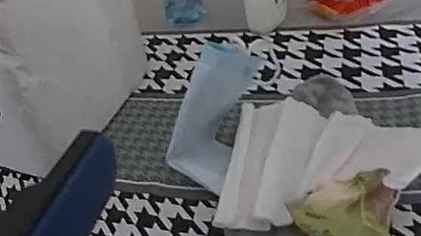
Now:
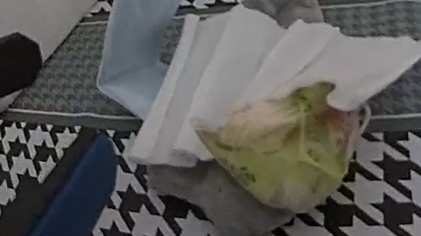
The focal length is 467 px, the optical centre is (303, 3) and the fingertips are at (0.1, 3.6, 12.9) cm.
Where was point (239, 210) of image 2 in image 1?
out of view
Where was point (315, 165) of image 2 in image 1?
[373, 228]
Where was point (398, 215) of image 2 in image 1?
out of view
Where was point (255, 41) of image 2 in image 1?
[305, 130]
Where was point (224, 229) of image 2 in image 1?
out of view
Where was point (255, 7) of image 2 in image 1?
[301, 99]
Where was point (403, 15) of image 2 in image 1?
out of view
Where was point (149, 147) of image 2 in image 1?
[231, 216]
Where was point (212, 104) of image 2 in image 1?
[278, 181]
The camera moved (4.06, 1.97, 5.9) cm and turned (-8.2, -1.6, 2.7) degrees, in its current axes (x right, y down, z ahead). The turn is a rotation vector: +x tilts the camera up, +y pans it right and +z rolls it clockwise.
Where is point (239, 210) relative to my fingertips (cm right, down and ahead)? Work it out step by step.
Same point in image 1: out of view, so can't triangulate
Depth by eye ~ 17.3 cm
Right of the camera ~ -2.6 cm
Down from the camera ~ 8.4 cm
From the fingertips = (right, down, depth) - fingertips = (-2.6, 8.4, 17.3) - (0.1, 3.6, 12.9) = (-2.7, 4.8, 4.4) cm
Would closing now pinch that exact spot? no
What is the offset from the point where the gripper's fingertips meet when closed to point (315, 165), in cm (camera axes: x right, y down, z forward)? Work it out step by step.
Same point in image 1: (373, 228)
Lens distortion: too large to triangulate
Depth by eye ~ 16.1 cm
Right of the camera ~ 0.4 cm
Down from the camera ~ 5.9 cm
From the fingertips = (right, down, depth) - fingertips = (0.4, 5.9, 16.1) - (0.1, 3.6, 12.9) = (0.3, 2.3, 3.2) cm
Would closing now pinch that exact spot? no
